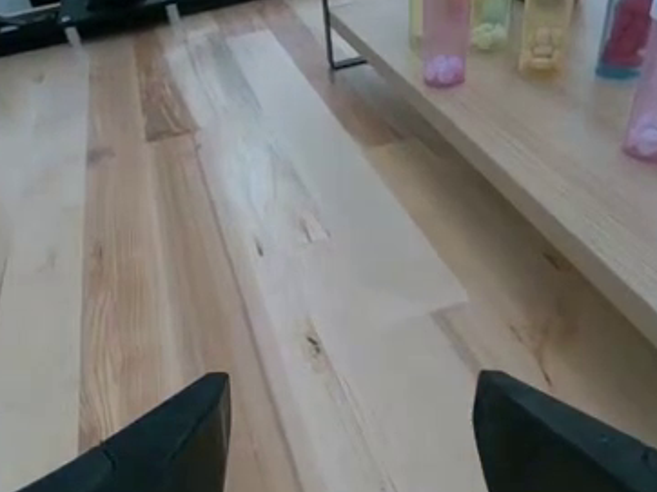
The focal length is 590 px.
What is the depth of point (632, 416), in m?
0.208
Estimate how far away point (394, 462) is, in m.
0.208
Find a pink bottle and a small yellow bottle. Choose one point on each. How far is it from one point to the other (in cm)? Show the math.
Pink bottle: at (443, 68), depth ≈ 31.7 cm
Small yellow bottle: at (539, 48), depth ≈ 30.9 cm
Gap in the image plane ≈ 5.0 cm
Depth gap = 31.7 - 30.9 = 0.8 cm
Straight-line distance = √(gap in the image plane² + depth gap²) = √(5.0² + 0.8²) = 5.1 cm
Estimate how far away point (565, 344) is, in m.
0.237
